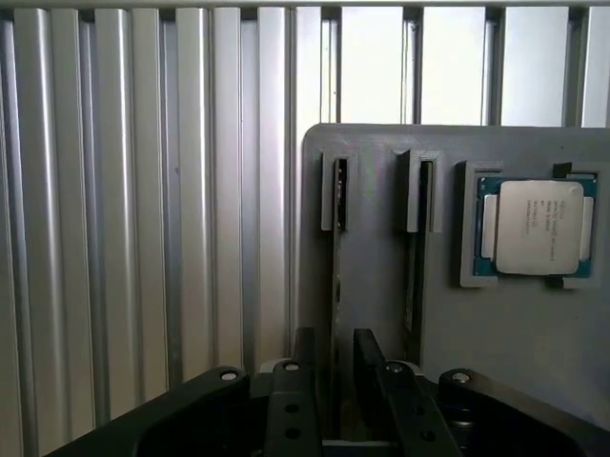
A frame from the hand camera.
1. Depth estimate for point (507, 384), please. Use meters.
around 0.185 m
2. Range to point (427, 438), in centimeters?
around 7.5 cm
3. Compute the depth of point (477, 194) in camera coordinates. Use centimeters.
around 17.0 cm
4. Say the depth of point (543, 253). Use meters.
around 0.166 m
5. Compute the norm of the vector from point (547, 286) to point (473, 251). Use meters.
around 0.046 m
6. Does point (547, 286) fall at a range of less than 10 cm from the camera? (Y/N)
N
